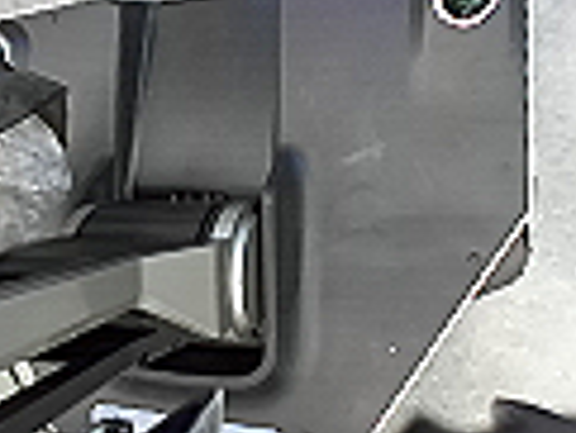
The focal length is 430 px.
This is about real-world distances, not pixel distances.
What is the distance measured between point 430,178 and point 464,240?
0.060m

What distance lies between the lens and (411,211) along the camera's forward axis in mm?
373

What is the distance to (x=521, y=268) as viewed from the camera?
0.360m

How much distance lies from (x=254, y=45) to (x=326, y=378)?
0.347m

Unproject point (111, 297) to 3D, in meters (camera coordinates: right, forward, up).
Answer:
(-0.094, 0.233, -0.043)

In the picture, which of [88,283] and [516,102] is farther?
[516,102]

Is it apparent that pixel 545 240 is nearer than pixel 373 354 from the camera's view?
No

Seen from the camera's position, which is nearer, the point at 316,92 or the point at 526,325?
the point at 316,92

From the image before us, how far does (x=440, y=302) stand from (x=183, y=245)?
0.216 m

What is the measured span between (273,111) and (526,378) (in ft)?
1.752

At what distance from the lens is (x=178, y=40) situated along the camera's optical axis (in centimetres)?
50.2

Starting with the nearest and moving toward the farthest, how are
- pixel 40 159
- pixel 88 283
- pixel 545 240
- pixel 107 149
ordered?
pixel 88 283, pixel 40 159, pixel 107 149, pixel 545 240

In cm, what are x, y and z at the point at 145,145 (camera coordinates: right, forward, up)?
(-16.1, 49.0, 8.1)

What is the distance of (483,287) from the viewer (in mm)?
358

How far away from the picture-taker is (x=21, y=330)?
0.191 m

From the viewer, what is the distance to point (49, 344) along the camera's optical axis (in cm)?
20.6

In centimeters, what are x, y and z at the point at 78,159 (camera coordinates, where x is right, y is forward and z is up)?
(-23.2, 48.3, 6.4)

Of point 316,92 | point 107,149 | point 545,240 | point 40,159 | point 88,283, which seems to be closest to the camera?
point 88,283

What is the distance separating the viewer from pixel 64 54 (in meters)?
0.496

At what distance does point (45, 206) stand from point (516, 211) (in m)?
0.390

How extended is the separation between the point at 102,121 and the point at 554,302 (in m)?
0.641

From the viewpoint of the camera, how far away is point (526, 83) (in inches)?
13.76

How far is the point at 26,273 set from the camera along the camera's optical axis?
219mm
